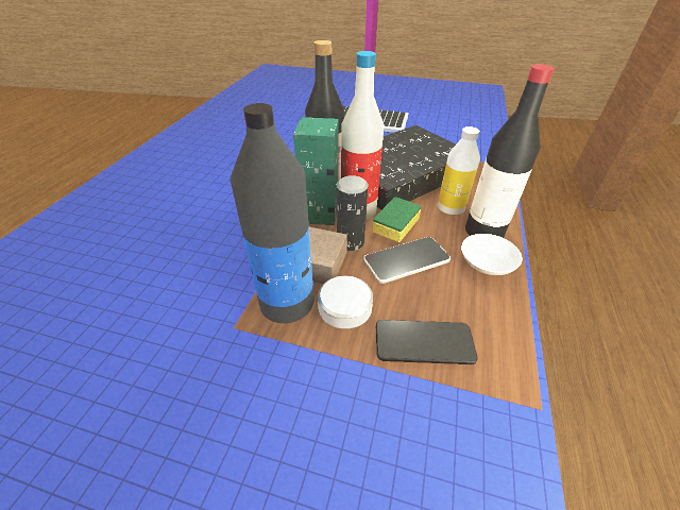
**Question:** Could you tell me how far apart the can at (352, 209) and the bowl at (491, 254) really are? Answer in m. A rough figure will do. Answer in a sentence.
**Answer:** The distance is about 0.28 metres.

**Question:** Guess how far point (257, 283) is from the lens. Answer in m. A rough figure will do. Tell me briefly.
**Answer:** Roughly 0.51 metres from the viewpoint.

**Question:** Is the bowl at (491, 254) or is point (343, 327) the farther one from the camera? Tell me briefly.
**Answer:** Farther: the bowl at (491, 254)

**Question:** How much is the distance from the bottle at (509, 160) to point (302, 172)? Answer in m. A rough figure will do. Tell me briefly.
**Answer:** Approximately 0.36 metres.

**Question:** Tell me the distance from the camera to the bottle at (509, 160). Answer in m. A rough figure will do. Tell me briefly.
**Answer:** Somewhere near 0.58 metres.

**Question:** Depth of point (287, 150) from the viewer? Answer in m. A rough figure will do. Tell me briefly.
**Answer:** 0.40 metres.

